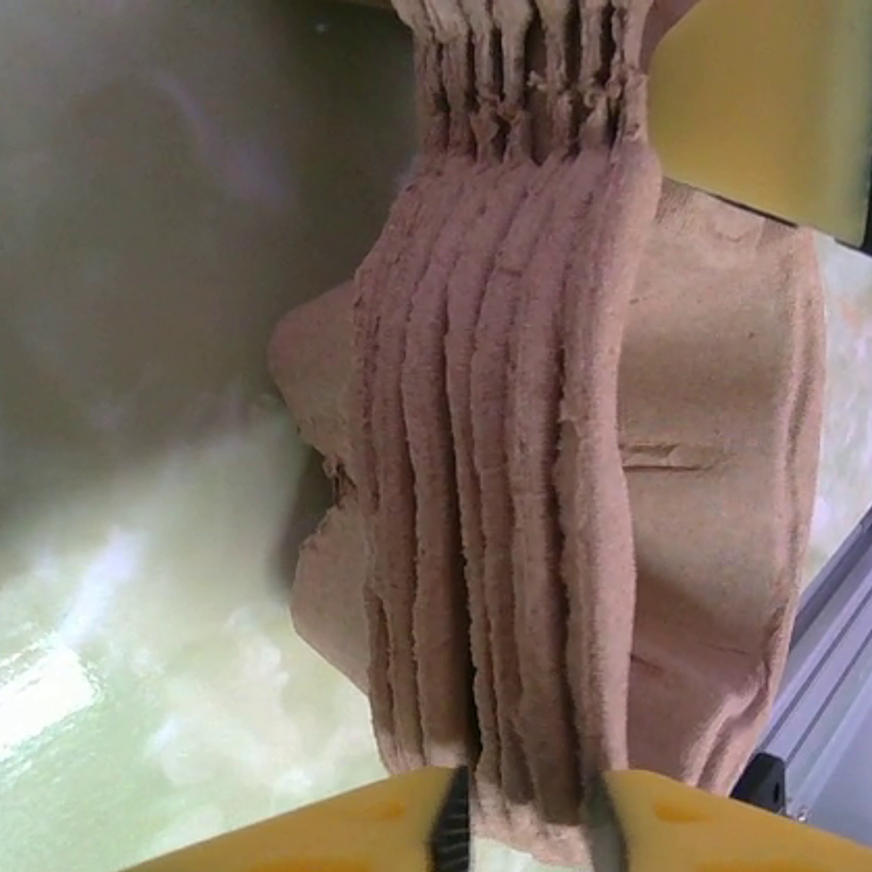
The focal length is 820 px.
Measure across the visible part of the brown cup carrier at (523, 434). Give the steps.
Real span ≈ 10.0 cm
Endpoints: (302, 434), (816, 434)
Span in the image = 816 − 302 = 514 px
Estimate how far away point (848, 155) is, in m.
0.08
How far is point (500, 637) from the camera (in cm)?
9.5
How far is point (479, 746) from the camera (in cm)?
10.5
